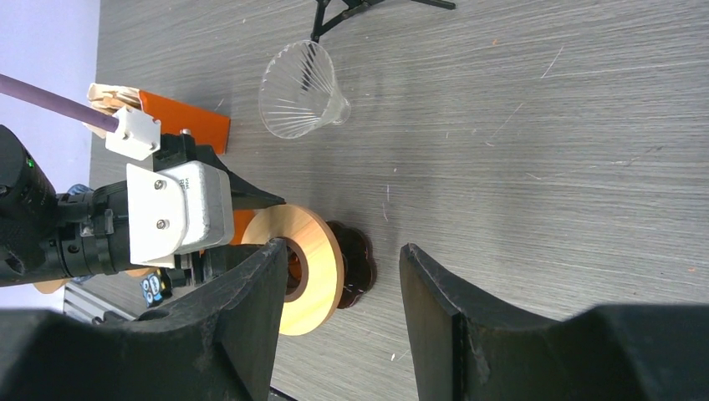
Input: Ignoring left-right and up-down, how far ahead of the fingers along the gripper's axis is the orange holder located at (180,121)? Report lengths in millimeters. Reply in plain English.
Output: Around 292 millimetres forward.
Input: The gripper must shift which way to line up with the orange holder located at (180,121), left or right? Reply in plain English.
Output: Easy: left.
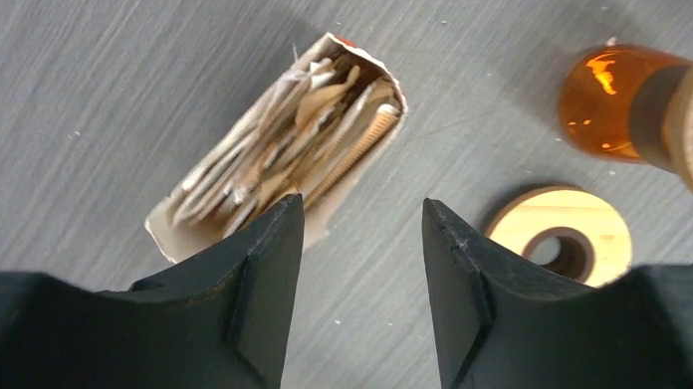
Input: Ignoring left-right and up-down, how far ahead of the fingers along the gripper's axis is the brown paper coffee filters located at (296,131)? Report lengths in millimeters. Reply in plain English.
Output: Around 47 millimetres forward.
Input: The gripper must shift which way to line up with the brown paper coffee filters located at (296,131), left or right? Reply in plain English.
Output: Easy: left.
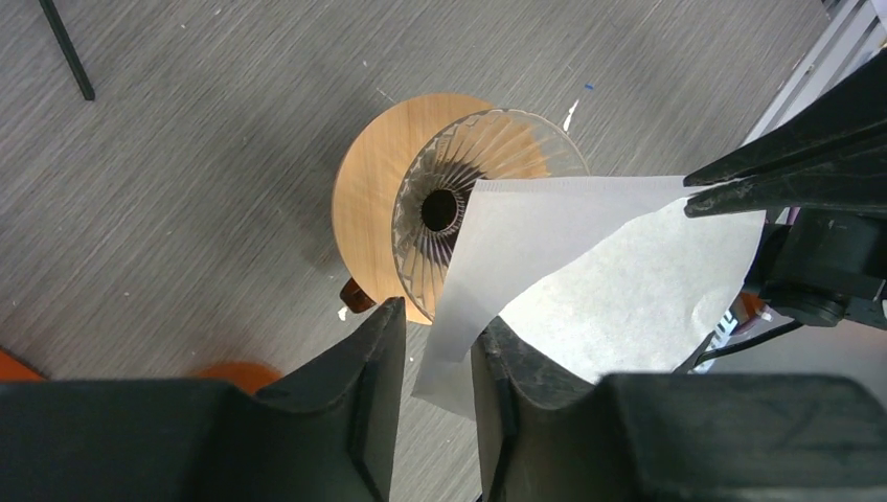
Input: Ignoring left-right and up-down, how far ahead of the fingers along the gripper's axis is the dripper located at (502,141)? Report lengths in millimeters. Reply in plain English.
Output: Around 115 millimetres forward.
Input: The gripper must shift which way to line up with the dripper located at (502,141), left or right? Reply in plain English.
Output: Easy: right.
